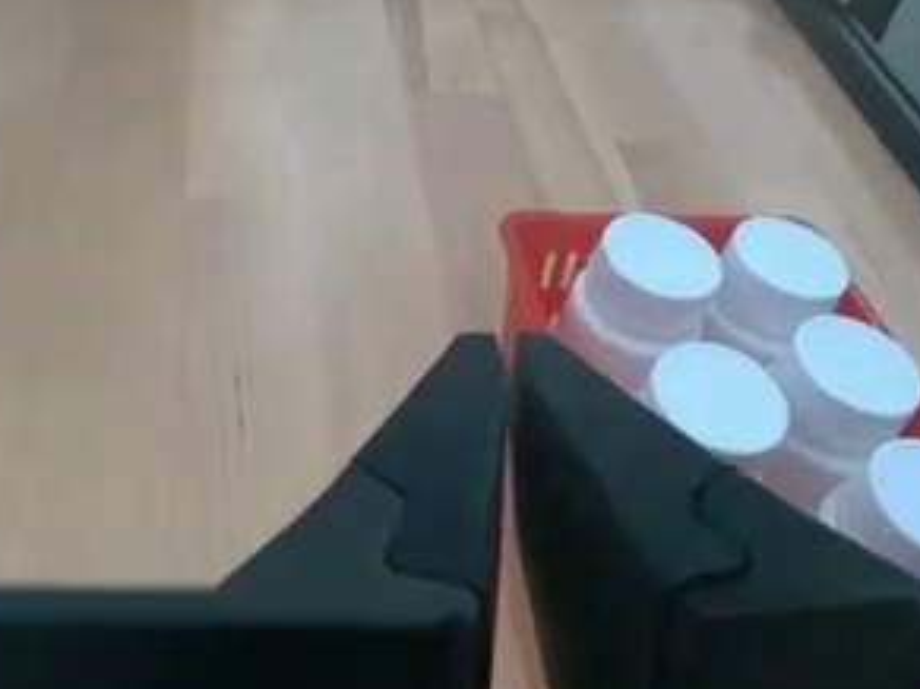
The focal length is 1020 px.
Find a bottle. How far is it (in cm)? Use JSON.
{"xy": [782, 286], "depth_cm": 29.4}
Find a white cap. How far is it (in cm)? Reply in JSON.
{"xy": [712, 393], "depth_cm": 25.8}
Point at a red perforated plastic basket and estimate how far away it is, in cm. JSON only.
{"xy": [551, 238], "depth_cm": 32.6}
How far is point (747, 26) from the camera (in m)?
0.581
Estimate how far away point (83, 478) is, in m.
0.289
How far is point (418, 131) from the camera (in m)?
0.447
